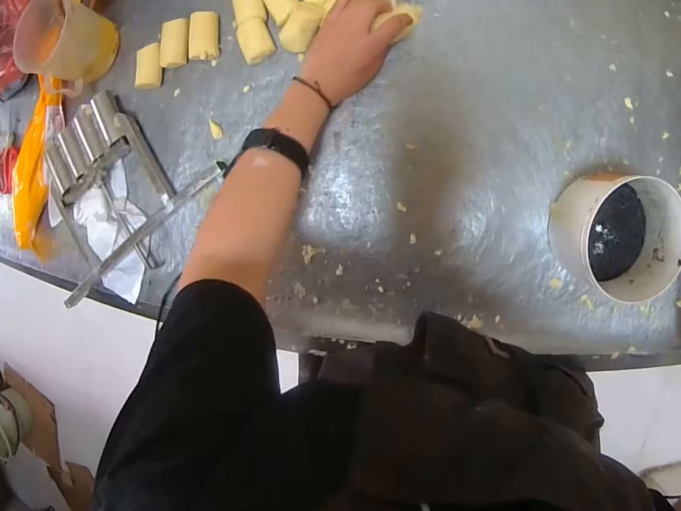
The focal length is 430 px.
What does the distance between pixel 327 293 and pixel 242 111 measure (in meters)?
0.255

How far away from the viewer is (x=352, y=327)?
1.811ft

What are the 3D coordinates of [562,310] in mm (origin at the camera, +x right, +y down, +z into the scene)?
(298, 82, 531)

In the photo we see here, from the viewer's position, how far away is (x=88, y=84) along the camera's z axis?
1.734ft

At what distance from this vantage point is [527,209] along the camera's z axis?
51.0cm

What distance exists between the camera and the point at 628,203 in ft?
1.547

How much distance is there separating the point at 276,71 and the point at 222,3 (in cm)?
13.3

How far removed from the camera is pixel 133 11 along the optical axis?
514 millimetres

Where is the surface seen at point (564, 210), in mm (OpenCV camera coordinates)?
(272, -52, 474)

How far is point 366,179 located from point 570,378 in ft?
1.159

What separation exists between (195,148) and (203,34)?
0.148 m

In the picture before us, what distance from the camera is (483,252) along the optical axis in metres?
0.526

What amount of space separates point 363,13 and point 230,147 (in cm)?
23.8

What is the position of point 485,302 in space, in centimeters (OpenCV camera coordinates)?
(18.6, 6.3, 53.7)

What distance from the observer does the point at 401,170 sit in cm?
51.6

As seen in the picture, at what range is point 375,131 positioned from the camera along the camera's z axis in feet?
1.662

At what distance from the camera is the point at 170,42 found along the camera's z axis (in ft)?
1.601
